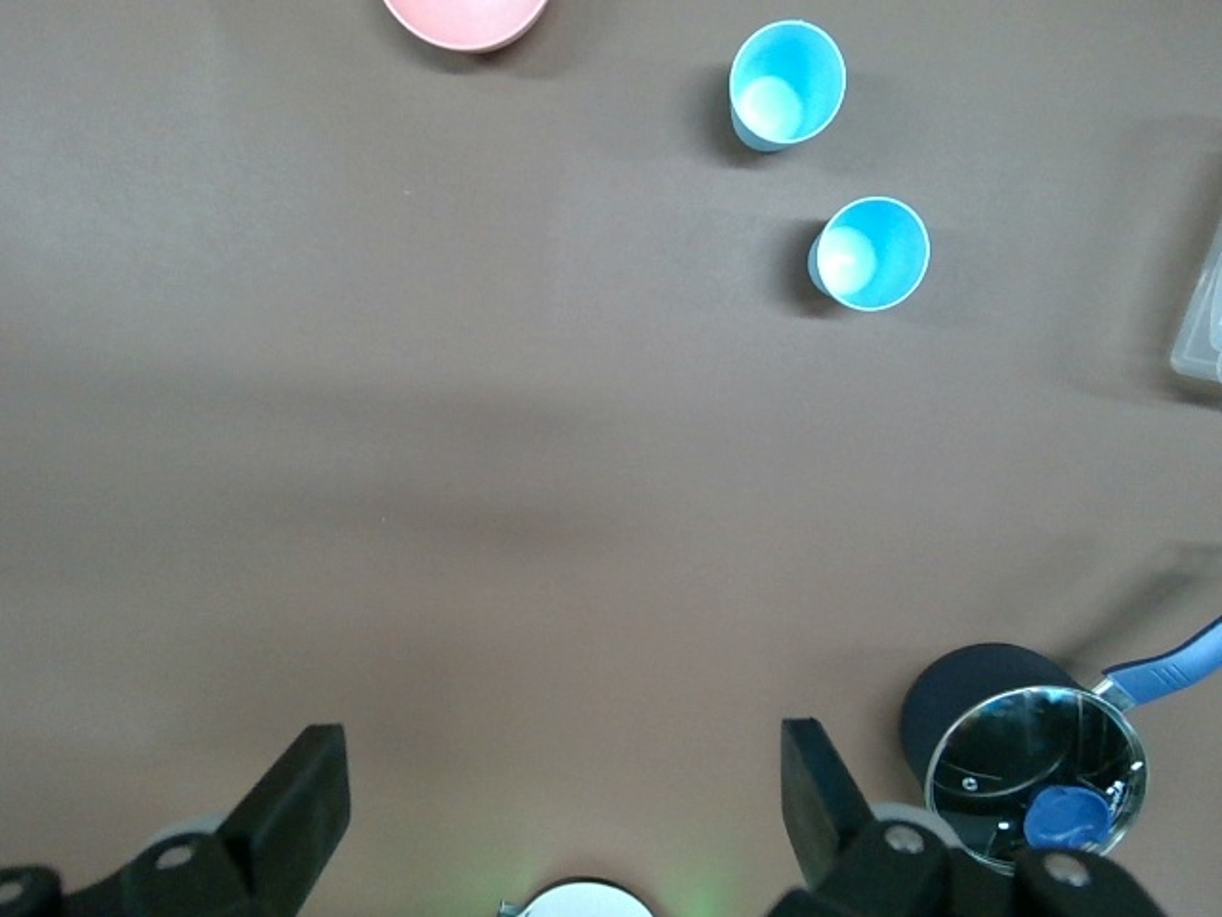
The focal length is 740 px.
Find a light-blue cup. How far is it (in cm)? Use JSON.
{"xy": [787, 75], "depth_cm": 56.4}
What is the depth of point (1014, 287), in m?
0.590
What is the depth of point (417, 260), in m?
0.611
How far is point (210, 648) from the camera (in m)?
0.692
